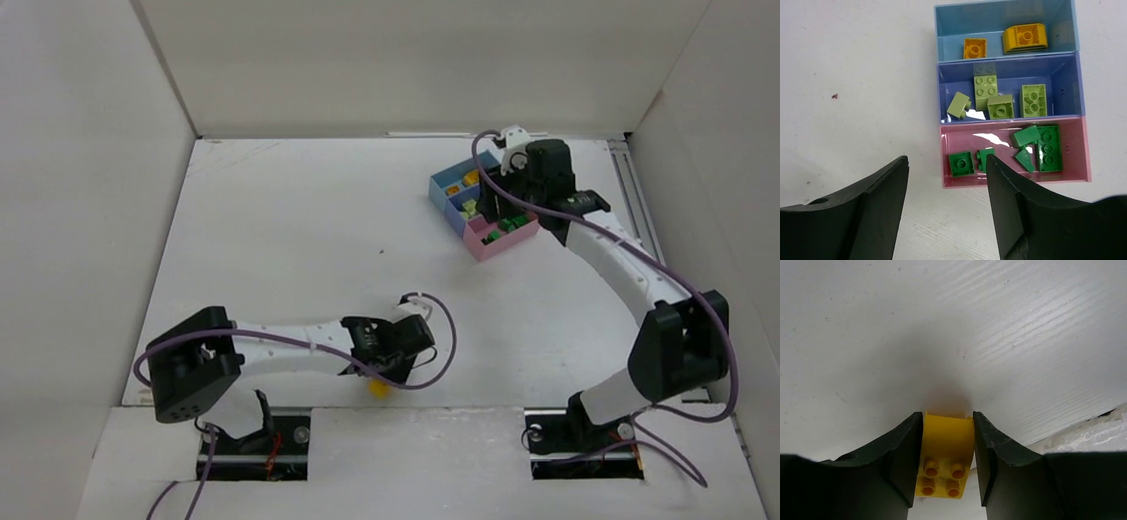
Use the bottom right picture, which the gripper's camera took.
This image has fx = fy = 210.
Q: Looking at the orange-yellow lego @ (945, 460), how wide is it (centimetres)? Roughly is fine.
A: Roughly 3 centimeters
